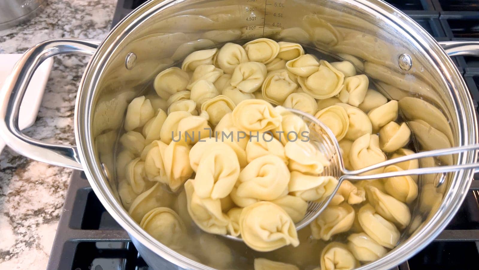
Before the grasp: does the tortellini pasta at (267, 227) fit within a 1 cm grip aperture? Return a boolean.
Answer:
False
